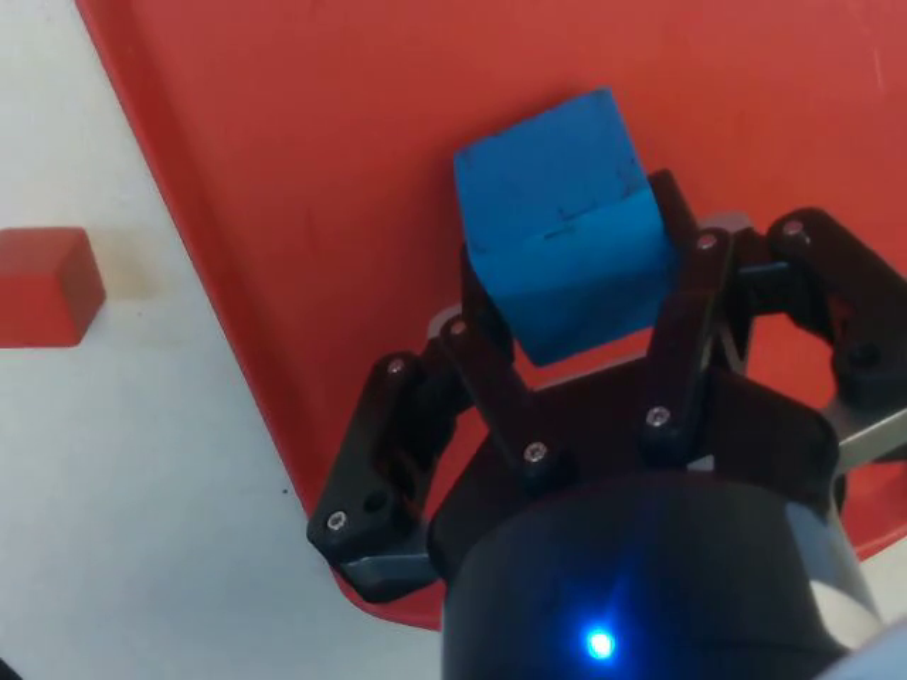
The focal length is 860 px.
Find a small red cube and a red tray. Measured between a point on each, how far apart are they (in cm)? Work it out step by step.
Small red cube: pixel (44, 284), depth ≈ 27.0 cm
Red tray: pixel (284, 170), depth ≈ 28.1 cm
Offset in the image plane ≈ 8.1 cm
Depth offset = 28.1 - 27.0 = 1.1 cm
Total distance = √(offset in the image plane² + depth offset²) = √(8.1² + 1.1²) = 8.2 cm
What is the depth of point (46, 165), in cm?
28.0
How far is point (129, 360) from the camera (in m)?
0.326
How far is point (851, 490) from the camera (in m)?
0.372
